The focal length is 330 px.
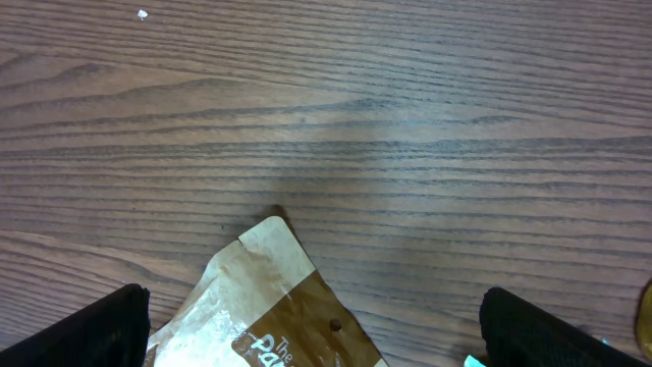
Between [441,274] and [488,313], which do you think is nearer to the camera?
[488,313]

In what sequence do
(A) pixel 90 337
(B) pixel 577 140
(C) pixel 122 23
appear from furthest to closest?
1. (C) pixel 122 23
2. (B) pixel 577 140
3. (A) pixel 90 337

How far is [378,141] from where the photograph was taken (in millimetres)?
197

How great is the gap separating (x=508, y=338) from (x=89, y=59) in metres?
0.27

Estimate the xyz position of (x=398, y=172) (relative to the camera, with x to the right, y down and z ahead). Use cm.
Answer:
(4.5, -0.5, 19.7)

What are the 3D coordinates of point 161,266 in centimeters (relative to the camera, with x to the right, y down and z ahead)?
(-10.6, 5.6, 21.6)

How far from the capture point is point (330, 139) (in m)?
0.20

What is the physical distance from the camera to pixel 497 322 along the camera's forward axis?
8.6 centimetres

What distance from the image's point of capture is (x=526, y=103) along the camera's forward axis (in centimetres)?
18.8

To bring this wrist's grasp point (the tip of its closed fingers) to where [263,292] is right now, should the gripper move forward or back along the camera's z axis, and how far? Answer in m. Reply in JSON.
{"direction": "forward", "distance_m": 0.094}

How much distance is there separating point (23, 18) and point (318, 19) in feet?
0.64

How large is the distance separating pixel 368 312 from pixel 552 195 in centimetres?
12.8

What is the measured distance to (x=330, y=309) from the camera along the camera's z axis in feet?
0.66

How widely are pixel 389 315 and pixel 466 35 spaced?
0.17 m

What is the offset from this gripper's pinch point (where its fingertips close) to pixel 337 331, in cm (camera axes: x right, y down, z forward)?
(0.9, 5.6, 10.5)

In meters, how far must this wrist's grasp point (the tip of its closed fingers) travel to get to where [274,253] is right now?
0.11

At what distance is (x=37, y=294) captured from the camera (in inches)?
8.95

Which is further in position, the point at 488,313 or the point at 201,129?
the point at 201,129

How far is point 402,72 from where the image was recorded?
0.19m

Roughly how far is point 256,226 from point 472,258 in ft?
0.43

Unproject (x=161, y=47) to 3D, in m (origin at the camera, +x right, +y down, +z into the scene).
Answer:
(-0.102, -0.085, 0.207)

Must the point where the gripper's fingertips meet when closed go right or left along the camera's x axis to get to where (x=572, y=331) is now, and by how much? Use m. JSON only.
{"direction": "right", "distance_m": 0.051}

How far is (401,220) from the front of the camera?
19.9cm

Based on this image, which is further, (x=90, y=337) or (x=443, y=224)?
(x=443, y=224)

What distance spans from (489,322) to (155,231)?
200mm

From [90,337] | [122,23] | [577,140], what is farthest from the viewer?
[122,23]

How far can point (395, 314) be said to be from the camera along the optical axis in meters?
0.20
